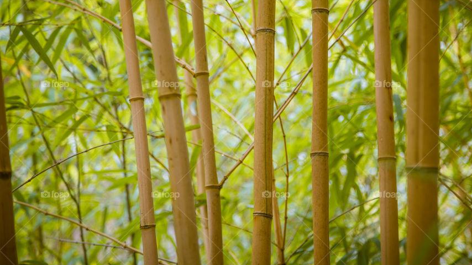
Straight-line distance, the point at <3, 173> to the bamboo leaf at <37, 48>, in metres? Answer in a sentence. The distance from the point at <3, 173> to the bamboo leaf at <37, 48> is 0.357 metres.
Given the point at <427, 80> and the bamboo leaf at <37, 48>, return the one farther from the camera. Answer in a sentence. Comparing the bamboo leaf at <37, 48> and the point at <427, 80>, the more distant object is the bamboo leaf at <37, 48>.
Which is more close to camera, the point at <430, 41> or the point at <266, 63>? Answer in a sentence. Checking the point at <430, 41> against the point at <266, 63>, the one with less depth is the point at <430, 41>.
